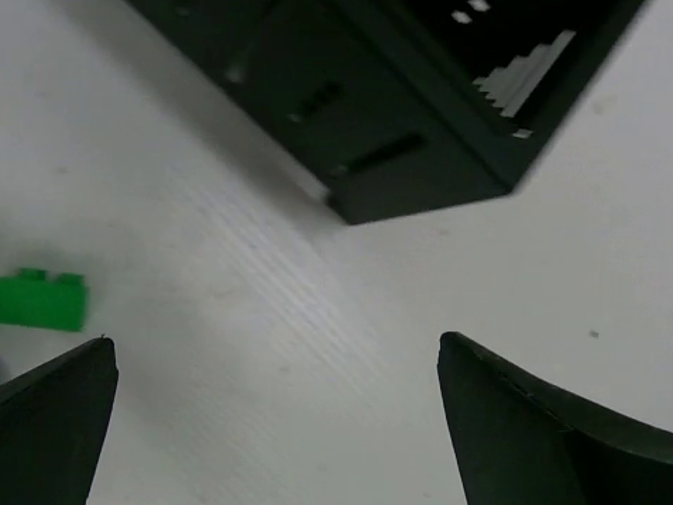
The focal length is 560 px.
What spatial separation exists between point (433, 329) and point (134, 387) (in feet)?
0.544

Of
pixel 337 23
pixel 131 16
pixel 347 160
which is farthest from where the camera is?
pixel 131 16

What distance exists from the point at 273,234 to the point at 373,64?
131mm

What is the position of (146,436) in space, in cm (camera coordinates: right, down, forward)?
(-9.2, 8.9, 25.9)

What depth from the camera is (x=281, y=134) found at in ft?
0.854

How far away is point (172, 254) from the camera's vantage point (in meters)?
0.267

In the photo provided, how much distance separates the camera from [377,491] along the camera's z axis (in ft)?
1.001

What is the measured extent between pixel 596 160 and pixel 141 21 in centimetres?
28.6

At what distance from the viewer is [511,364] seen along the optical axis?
4.50 inches

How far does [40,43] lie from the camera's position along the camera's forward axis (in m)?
0.247

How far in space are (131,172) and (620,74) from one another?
318 mm

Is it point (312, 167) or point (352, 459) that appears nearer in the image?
point (312, 167)

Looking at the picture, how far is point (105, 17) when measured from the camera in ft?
0.848

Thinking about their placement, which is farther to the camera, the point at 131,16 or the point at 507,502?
the point at 131,16

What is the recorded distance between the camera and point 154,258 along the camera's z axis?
26.3 cm

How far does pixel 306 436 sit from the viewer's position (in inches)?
11.43

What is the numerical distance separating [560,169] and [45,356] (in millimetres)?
313

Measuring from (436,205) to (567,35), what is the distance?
78 millimetres

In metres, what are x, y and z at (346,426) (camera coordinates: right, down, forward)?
(0.005, 0.094, 0.299)

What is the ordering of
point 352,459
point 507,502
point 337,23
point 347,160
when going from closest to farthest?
point 507,502 < point 337,23 < point 347,160 < point 352,459

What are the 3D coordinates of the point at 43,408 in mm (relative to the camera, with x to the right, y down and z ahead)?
(-56, 30, 101)

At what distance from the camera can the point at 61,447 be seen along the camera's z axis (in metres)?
0.108

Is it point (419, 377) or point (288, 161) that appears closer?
point (288, 161)
